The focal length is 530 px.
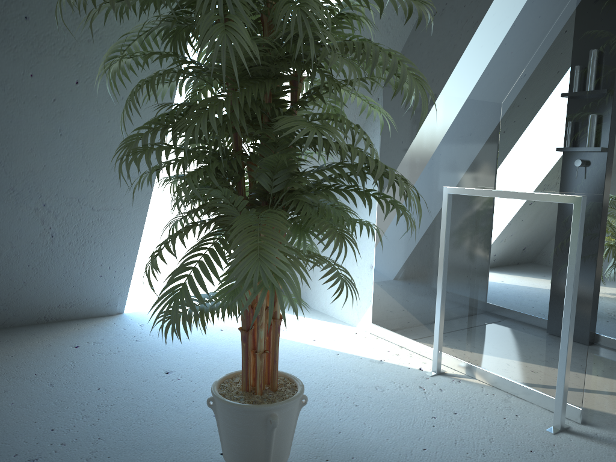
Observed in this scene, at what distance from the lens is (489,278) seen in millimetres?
2331

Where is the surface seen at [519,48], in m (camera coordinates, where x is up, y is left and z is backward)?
(0.74, -0.86, -2.16)

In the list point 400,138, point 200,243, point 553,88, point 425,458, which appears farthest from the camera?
point 400,138

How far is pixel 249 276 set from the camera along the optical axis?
1.10m

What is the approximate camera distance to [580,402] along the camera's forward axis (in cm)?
201

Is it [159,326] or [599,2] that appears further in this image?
[159,326]

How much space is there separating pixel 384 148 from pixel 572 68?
3.48 ft

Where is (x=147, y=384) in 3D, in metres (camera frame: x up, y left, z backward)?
(-0.65, 0.68, -2.24)

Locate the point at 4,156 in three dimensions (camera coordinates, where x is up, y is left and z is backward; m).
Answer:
(0.31, 1.26, -2.21)

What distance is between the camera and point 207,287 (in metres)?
3.80

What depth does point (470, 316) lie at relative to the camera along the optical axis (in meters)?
2.43

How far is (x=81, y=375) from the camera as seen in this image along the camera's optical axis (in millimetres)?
2317

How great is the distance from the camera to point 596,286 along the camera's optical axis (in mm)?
2908

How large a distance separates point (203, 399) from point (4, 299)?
4.44 ft

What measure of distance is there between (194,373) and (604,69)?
2.02 meters

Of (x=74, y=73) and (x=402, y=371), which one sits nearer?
(x=74, y=73)

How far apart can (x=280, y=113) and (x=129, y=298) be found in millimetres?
2321

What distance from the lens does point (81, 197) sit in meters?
2.52

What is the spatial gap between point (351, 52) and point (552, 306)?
54.5 inches

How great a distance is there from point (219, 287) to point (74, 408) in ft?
3.40

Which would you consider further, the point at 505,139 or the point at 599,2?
the point at 505,139

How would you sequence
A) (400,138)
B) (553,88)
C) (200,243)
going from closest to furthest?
(200,243), (553,88), (400,138)

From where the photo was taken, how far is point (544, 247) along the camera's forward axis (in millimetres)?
2106
